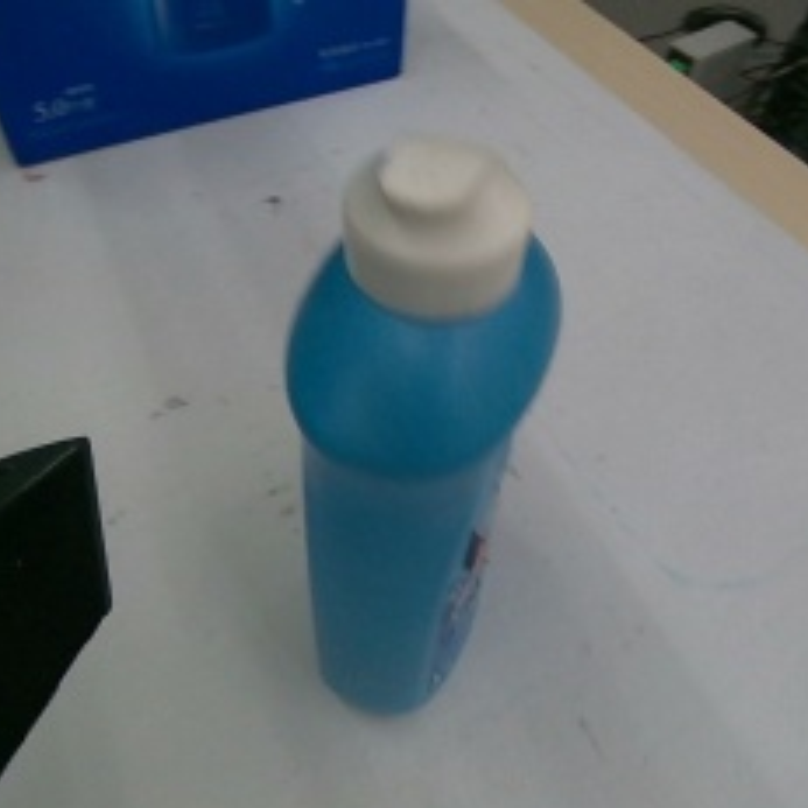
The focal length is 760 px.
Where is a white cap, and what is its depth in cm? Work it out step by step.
Position in the image: (435, 201)
Edge pixels: (344, 229), (529, 229)
Span in the image = 529 − 344 = 185 px
Physical span ≈ 2.9 cm
Distance from the camera = focal length × physical span / span in the image = 760 × 2.9 / 185 = 11.9 cm
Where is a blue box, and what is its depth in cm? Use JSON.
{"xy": [103, 71], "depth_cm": 40.1}
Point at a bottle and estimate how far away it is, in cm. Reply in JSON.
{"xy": [428, 313], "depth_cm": 12.4}
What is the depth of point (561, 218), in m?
0.42
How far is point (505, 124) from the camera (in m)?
0.47
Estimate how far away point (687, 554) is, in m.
0.30
